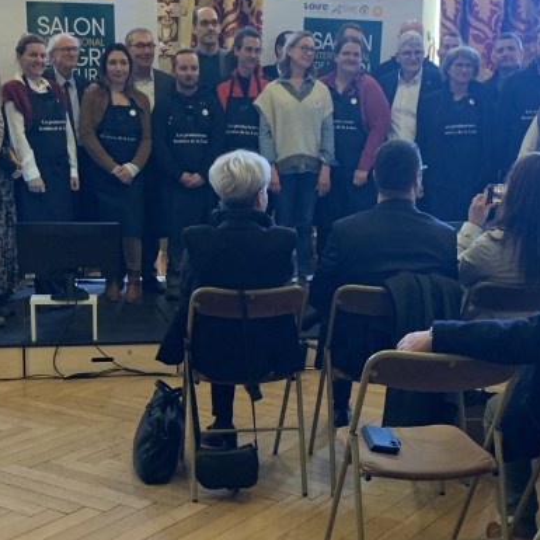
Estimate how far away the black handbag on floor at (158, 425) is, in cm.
280.3
